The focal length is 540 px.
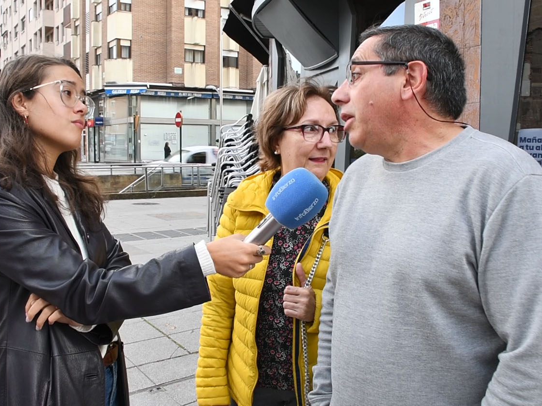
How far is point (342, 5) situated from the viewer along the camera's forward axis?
17.4ft

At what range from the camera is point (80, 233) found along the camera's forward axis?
195 cm

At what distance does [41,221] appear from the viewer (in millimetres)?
1741

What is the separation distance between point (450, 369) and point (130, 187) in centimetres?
1669

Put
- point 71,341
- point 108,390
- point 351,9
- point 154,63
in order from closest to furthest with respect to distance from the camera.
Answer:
point 71,341 < point 108,390 < point 351,9 < point 154,63

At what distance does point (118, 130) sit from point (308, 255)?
34.7m

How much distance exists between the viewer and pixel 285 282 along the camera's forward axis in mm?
2223

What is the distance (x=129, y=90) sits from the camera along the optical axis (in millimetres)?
32575

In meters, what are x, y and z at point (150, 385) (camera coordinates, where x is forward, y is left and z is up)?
(4.04, 0.91, -1.37)

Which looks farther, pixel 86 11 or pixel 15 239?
pixel 86 11

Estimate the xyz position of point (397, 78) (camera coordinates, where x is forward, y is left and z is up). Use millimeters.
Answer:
(1556, -366, 362)

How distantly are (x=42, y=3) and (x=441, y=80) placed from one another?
4973 cm

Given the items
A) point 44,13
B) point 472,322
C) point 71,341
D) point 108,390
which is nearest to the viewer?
point 472,322

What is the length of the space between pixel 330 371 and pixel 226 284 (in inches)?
28.8

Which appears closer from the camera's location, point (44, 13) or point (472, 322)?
point (472, 322)

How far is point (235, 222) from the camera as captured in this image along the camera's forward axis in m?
2.36

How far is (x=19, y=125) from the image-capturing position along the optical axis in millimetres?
1910

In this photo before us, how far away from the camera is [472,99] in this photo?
3.25 meters

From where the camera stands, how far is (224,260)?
66.9 inches

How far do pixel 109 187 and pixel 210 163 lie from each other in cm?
583

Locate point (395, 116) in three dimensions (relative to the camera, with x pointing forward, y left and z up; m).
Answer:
(1.57, -0.36, 0.25)

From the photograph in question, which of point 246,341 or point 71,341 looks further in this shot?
point 246,341

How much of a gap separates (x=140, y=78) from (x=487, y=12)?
105ft
